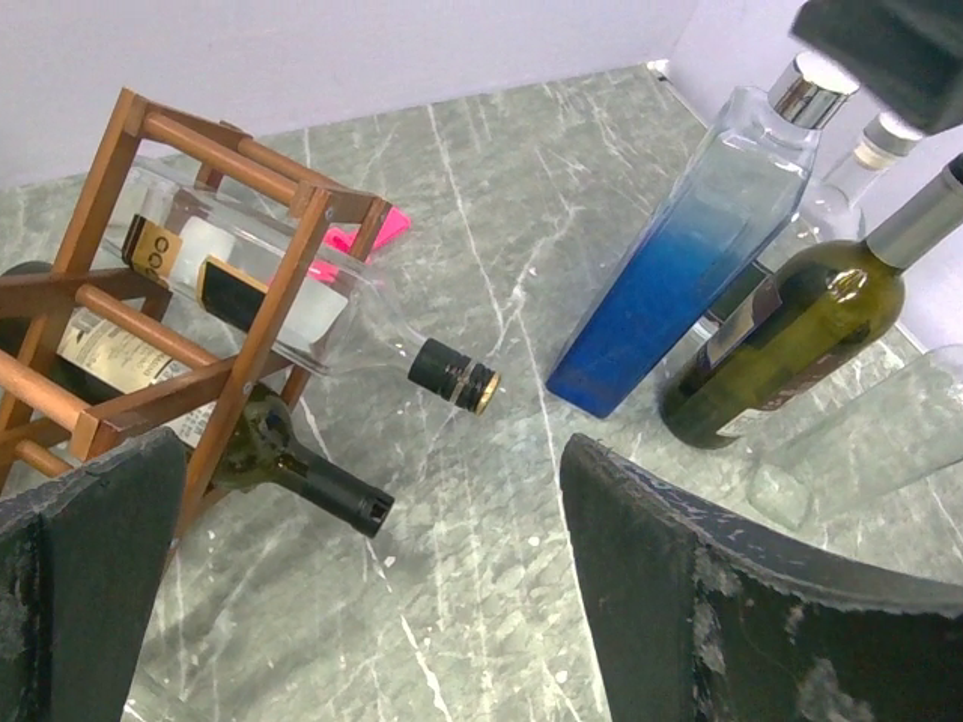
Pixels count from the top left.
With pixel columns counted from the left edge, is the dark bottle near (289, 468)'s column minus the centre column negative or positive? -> negative
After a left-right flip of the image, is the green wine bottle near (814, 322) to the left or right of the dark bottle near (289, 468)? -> left
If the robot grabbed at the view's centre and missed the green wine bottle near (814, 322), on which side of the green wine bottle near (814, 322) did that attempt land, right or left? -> left
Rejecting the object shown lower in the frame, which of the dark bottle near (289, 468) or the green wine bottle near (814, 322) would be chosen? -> the green wine bottle
